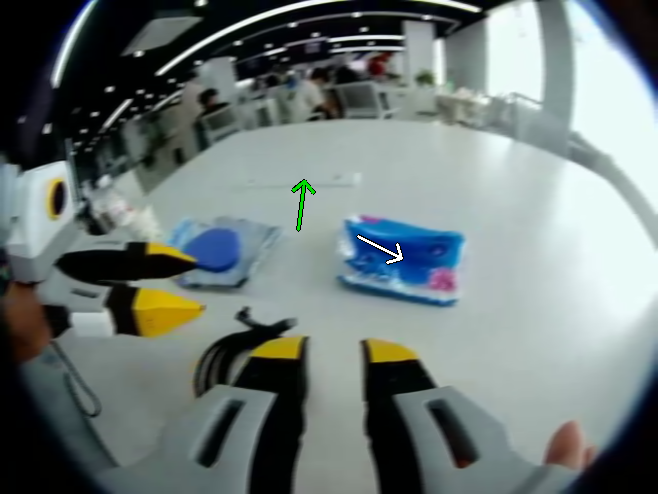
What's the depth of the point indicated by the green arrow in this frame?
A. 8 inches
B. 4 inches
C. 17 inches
C
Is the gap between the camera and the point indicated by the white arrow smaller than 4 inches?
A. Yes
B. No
B
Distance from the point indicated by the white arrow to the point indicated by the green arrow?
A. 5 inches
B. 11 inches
B
